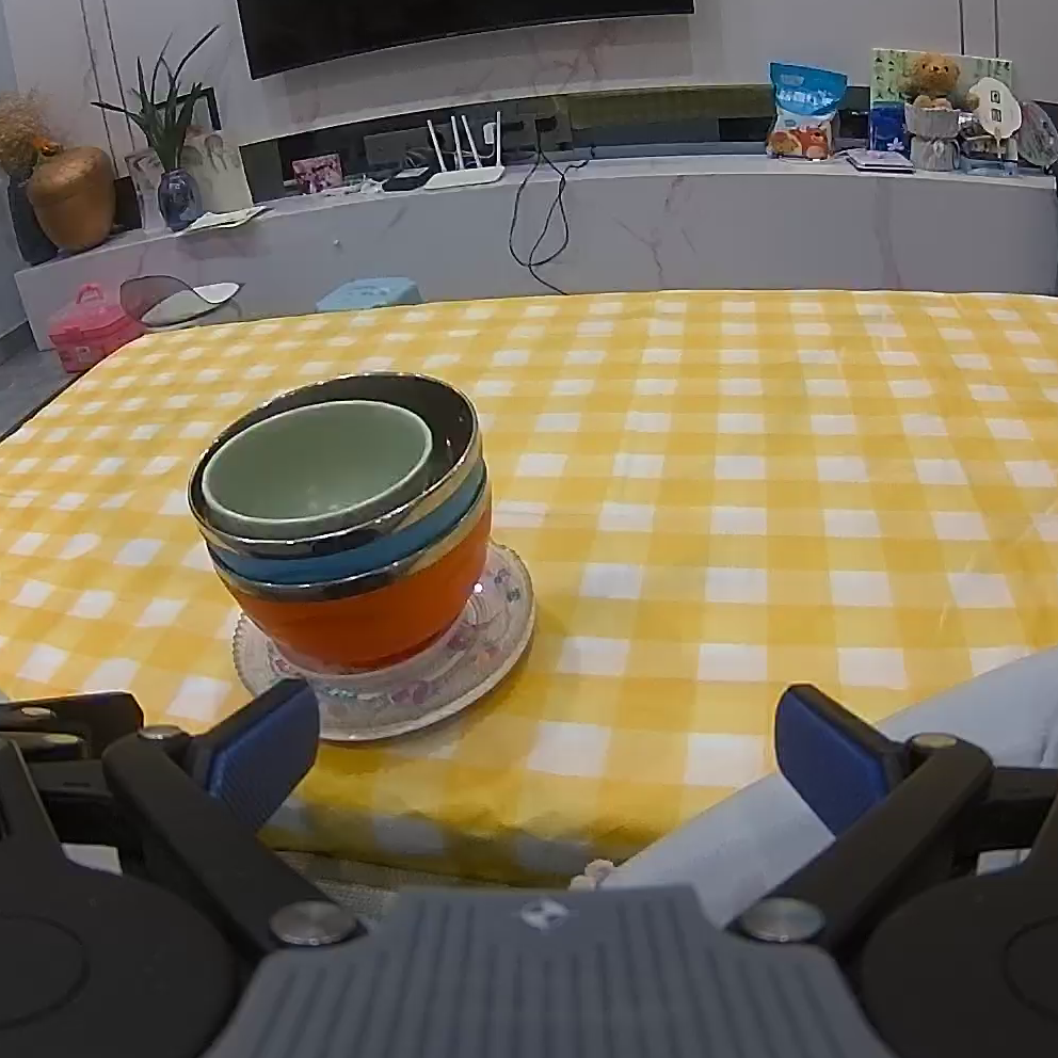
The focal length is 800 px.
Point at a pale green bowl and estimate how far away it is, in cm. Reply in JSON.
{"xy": [316, 469], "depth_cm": 33.2}
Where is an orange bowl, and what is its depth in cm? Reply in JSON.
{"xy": [381, 628], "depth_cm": 30.9}
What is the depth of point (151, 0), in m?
1.85
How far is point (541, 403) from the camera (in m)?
0.58
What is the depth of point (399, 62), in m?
1.89
